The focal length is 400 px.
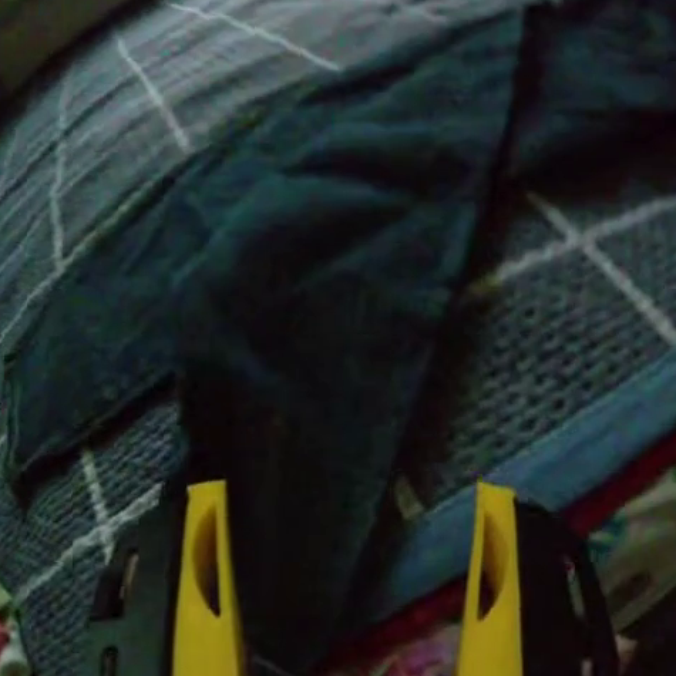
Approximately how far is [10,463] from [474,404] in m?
0.501

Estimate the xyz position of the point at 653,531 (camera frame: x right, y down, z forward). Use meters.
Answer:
(0.216, 0.110, 0.198)

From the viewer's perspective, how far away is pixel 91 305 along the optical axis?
45.4 cm

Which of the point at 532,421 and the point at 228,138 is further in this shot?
the point at 228,138

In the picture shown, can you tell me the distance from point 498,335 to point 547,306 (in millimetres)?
46

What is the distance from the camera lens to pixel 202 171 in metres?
0.508

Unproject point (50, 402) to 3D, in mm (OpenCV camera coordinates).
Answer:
(-332, 48, 401)

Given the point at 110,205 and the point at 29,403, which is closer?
the point at 29,403

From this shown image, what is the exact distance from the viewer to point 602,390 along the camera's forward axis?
245 mm

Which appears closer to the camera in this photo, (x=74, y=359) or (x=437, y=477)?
(x=437, y=477)

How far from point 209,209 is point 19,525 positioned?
422mm

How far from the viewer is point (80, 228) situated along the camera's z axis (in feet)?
1.874

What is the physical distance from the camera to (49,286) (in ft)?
1.739

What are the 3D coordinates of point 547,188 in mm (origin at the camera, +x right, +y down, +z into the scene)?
(184, -149, 343)

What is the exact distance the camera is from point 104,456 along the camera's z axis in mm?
343

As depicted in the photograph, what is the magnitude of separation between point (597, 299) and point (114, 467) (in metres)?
0.435

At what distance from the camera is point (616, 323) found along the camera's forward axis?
0.872 feet

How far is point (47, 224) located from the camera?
64.2cm

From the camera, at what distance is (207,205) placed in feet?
1.520

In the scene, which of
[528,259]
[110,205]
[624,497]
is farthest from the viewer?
[110,205]

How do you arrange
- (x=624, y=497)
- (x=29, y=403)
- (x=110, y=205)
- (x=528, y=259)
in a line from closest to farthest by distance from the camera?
(x=624, y=497) < (x=528, y=259) < (x=29, y=403) < (x=110, y=205)

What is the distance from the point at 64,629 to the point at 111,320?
33.1 cm

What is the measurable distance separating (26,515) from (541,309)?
1.806 ft
